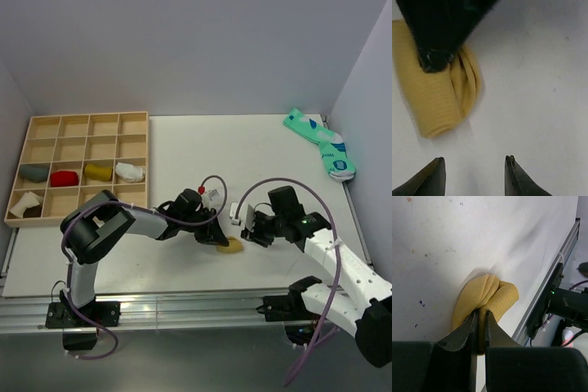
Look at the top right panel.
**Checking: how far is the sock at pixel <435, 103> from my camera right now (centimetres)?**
19.3

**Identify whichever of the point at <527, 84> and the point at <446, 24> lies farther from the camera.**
point at <527, 84>

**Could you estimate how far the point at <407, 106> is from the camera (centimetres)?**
21.4

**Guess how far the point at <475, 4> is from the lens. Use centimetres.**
16.4

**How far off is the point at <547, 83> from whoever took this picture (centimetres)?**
23.2

